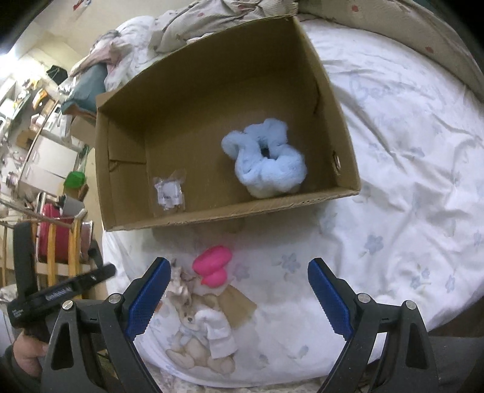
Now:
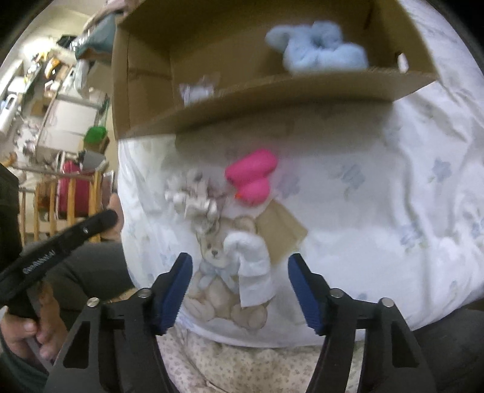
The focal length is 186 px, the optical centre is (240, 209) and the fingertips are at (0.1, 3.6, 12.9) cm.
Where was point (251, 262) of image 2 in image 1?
[215, 329]
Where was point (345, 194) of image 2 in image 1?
[284, 277]
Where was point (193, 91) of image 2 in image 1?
[165, 184]
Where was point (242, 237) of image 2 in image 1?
[207, 313]
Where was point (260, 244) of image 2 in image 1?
[221, 317]
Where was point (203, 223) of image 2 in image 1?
[179, 299]
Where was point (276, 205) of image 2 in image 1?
[231, 289]
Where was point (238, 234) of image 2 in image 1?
[205, 311]
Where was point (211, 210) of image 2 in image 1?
[184, 293]
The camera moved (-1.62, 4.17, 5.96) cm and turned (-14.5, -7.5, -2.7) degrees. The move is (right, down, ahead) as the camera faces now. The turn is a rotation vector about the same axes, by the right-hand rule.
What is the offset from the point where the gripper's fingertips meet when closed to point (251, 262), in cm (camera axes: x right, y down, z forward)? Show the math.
Same point in image 1: (215, 329)
Lens distortion: too large to triangulate
Depth ~ 14.4 cm
Right of the camera = (x - centre x) * depth / focal length = (251 - 240) * 14.4 / 186 = 0.9 cm
Down from the camera = (y - centre y) * depth / focal length = (262 - 209) * 14.4 / 186 = 4.1 cm
From the fingertips = (right, down, depth) - fingertips = (0.9, 4.1, 14.4) - (0.1, 3.6, 12.9) = (0.8, 0.5, 1.5) cm
Is that point where the fingertips would close? maybe
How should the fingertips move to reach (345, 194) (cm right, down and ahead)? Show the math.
Same point in image 1: (284, 277)
Lens distortion: too large to triangulate
Depth ~ 14.0 cm
Right of the camera ~ 8.9 cm
Down from the camera ~ -1.3 cm
From the fingertips = (right, down, depth) - fingertips = (8.9, -1.3, 14.0) - (0.1, 3.6, 12.9) = (8.8, -4.9, 1.1) cm
Is that point where the fingertips would close? no
